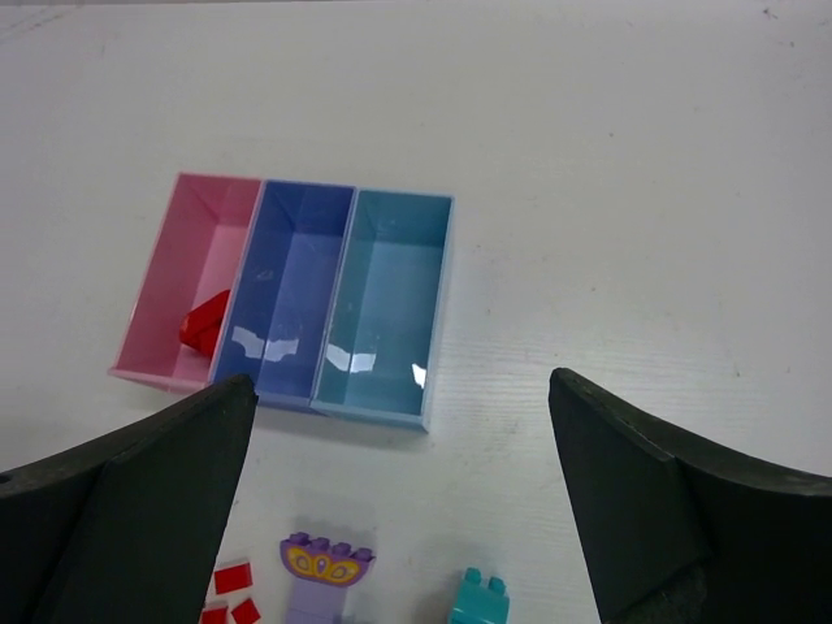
Q: Name the horizontal side of the gripper, as seen in the picture, where the small red plastic brick located at (229,579) is.
A: left
Q: From the pink bin located at (203,234), which vertical direction in the image leads to the small red plastic brick located at (229,579)? Say up or down.
A: down
Q: Tell me if the fingertips are on the left or right side of the pink bin located at (203,234) as seen in the image.
A: right
